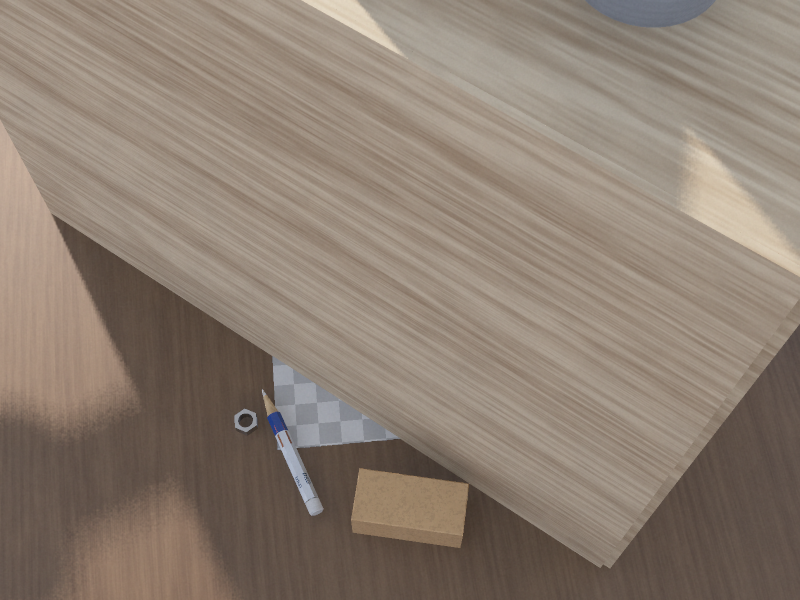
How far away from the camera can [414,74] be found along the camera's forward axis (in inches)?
17.98

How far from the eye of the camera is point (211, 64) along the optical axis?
55.6 centimetres

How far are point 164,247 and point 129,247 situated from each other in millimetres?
66

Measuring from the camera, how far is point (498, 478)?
80.6cm

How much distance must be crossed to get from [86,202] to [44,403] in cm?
15.4

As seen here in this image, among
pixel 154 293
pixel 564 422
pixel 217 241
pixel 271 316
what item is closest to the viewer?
pixel 564 422

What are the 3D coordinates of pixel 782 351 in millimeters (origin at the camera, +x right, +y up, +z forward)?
(293, -39, 902)

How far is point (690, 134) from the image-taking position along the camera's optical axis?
0.437 metres

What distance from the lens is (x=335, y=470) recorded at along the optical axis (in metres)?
0.861

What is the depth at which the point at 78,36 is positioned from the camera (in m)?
0.625

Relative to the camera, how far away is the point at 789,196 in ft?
1.398

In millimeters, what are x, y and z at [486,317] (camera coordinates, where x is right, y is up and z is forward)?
(44, -9, 601)

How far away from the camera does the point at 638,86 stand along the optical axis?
1.464 feet

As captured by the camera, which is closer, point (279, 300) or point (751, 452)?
point (279, 300)

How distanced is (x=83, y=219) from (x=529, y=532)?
41.2cm

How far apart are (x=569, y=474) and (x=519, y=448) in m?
0.036

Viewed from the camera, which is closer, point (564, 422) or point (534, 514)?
point (564, 422)
